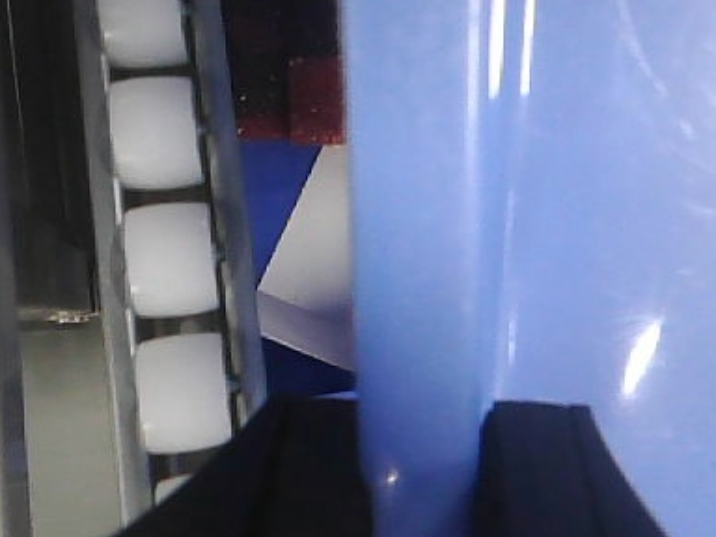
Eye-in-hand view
> Give the pixel coordinates of a roller track. (Use N/A if it's out of view.)
(159, 234)
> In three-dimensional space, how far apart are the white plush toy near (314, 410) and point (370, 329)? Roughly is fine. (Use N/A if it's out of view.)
N/A
